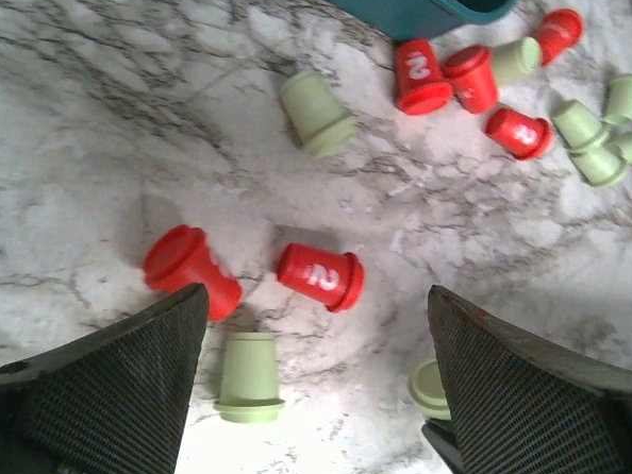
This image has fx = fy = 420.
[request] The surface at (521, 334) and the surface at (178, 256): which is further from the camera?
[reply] surface at (178, 256)
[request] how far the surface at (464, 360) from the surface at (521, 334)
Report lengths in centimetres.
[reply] 1.9
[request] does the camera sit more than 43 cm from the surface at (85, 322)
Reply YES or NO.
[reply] NO
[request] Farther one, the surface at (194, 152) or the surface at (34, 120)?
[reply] surface at (194, 152)
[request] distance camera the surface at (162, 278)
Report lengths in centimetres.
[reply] 18.5
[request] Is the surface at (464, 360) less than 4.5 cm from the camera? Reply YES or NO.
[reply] NO
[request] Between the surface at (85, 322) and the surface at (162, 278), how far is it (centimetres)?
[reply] 4.6
